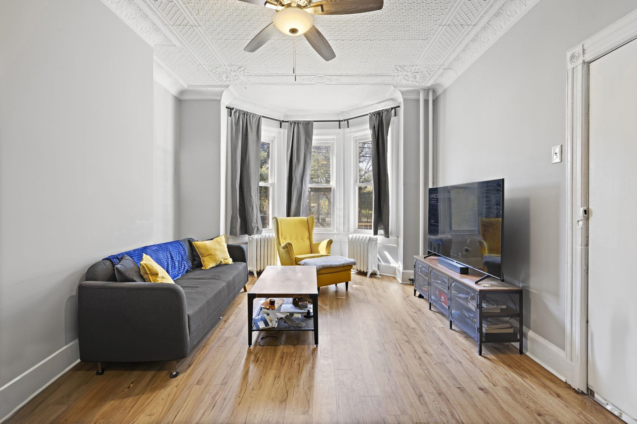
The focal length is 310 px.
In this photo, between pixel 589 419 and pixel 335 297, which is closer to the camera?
pixel 589 419

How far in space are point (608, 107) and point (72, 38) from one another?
11.3 feet

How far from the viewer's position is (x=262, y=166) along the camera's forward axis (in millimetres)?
5250

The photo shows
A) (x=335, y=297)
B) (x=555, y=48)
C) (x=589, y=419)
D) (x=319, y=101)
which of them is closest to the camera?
(x=589, y=419)

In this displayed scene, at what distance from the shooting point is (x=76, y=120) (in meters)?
2.18

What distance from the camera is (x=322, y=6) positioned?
85.4 inches

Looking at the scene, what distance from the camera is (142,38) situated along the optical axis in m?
2.99

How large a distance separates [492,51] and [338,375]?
314 cm

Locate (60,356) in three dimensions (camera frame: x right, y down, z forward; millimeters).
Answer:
(-1733, 973, 2080)

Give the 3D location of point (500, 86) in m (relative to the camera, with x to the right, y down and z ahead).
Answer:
(1.64, -1.14, 2.79)

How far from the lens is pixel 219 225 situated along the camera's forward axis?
4.40 m

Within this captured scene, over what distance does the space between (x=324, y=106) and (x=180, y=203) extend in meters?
2.69

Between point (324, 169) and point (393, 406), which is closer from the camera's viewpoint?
point (393, 406)

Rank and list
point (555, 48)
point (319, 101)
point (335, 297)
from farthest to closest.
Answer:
1. point (319, 101)
2. point (335, 297)
3. point (555, 48)

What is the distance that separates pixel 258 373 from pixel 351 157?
3.89 m

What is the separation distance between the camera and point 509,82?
2652 millimetres

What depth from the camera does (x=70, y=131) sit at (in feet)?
6.99

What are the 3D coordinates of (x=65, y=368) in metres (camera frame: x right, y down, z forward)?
(-1.74, 1.08, 2.12)

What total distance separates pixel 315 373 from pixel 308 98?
3.83m

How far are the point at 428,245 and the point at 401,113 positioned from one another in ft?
6.55

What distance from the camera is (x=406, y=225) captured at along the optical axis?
14.4 feet

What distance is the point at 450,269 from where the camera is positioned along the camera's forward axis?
303 cm
